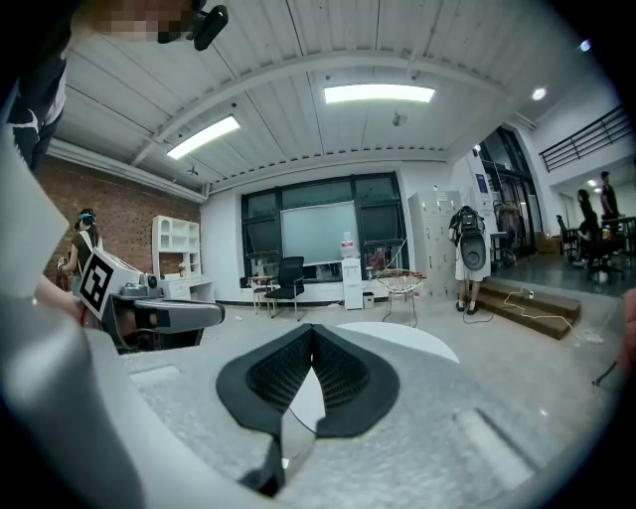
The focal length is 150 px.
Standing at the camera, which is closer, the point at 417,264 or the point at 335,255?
the point at 417,264

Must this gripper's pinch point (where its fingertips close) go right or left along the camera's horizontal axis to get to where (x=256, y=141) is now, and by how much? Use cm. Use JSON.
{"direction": "left", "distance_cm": 95.3}

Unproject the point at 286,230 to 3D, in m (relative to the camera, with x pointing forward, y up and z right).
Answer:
(3.250, 0.458, -0.624)

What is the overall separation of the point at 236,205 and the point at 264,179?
91.5cm

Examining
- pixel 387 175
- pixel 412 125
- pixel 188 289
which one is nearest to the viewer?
pixel 412 125

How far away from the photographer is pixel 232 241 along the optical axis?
310.8cm

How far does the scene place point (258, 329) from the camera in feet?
6.259

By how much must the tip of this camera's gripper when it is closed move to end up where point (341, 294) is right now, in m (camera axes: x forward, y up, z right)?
(2.601, -0.763, 0.496)

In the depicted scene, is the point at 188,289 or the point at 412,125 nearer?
the point at 412,125

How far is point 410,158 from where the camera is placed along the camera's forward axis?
7.934 feet

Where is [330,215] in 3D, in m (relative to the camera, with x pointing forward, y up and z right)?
(3.109, 0.754, 0.324)

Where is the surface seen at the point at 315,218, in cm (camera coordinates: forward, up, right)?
(315.6, 69.9, 0.9)

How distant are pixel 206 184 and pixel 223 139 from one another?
65.30 inches

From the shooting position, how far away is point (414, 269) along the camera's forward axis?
248.6 cm

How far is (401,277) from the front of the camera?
241.1 cm

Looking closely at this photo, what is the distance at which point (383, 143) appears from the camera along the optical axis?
2.319m

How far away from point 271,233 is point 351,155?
234.2cm

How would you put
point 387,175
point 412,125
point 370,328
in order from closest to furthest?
point 370,328, point 412,125, point 387,175

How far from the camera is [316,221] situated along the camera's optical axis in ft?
10.337

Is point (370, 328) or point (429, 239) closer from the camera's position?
point (370, 328)

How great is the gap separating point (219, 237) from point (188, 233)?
0.697m

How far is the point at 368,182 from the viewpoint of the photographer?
3.002 meters

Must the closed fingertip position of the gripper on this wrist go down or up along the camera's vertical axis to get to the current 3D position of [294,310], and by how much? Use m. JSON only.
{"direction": "down", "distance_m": 1.024}

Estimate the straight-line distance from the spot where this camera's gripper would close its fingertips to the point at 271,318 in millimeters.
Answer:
2510

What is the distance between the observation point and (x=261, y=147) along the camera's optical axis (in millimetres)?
2234

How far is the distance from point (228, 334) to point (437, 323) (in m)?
2.735

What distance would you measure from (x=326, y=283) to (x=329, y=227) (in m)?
1.168
